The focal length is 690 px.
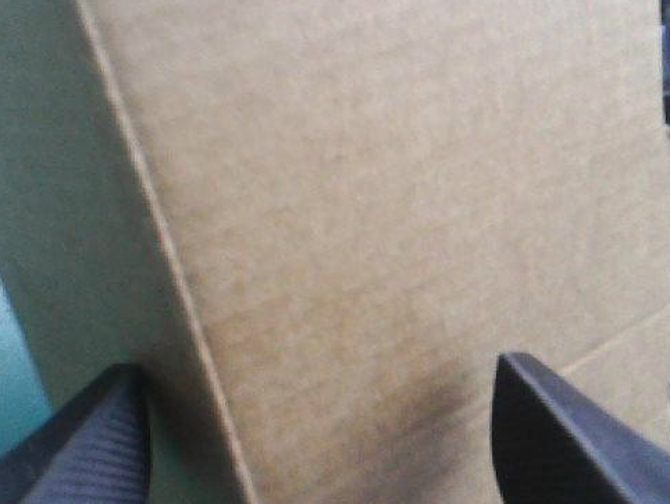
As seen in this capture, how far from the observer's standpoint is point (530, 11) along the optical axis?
12.6 cm

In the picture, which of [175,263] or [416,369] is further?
[416,369]

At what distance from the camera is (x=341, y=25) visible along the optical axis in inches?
4.11

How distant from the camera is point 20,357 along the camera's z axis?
384 millimetres

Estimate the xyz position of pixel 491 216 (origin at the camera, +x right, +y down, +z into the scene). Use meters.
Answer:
(0.030, -0.007, 0.131)

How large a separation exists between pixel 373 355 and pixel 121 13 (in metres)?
0.07

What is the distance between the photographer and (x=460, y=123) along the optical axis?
12.2 centimetres

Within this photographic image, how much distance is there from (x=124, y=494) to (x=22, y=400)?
0.30m

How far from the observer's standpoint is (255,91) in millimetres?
98

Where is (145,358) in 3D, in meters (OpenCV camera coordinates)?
(-0.032, 0.018, 0.117)

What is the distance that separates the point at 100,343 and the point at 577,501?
0.09m

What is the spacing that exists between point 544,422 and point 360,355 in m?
0.03

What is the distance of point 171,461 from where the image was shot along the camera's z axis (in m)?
0.13

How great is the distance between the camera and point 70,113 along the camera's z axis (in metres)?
0.10

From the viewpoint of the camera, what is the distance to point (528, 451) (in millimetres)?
103

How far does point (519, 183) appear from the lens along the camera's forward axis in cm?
13.4

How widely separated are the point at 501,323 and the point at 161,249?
7.3 cm

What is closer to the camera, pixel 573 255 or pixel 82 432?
pixel 82 432

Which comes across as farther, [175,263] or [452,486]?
[452,486]

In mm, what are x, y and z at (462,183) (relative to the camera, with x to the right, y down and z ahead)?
(23, -13, 125)

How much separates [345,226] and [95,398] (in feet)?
0.15
